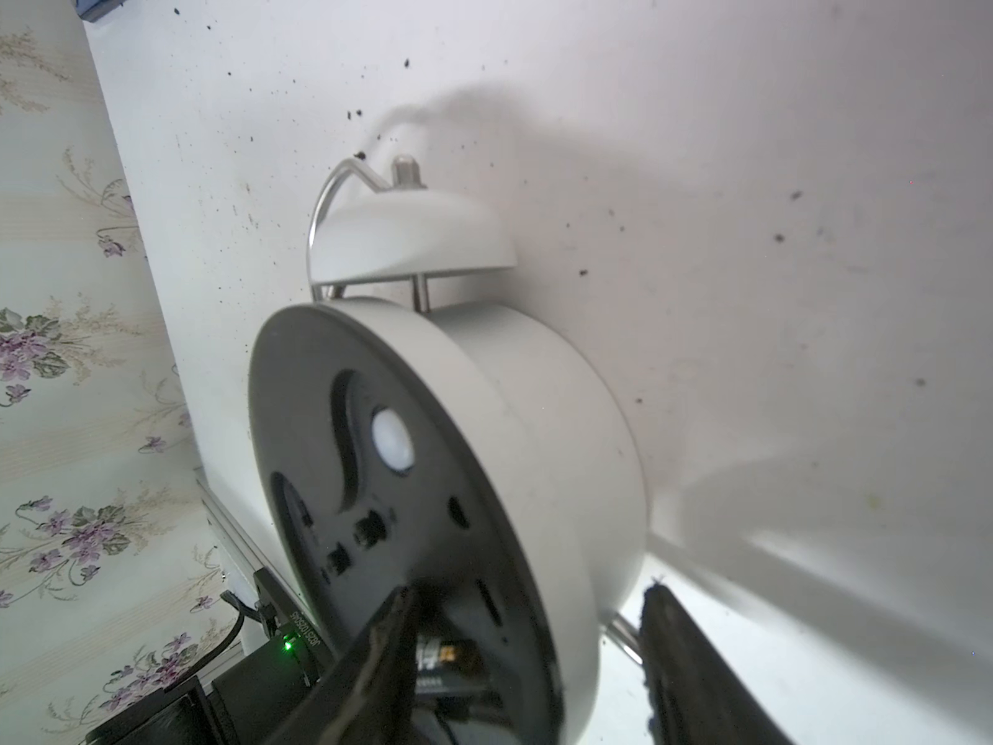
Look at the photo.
The range from the camera to the battery at column 445, row 654 is 8.6 cm.
Measured left/right from the fingertips, the battery at column 445, row 654 sits 1.6 cm to the left.
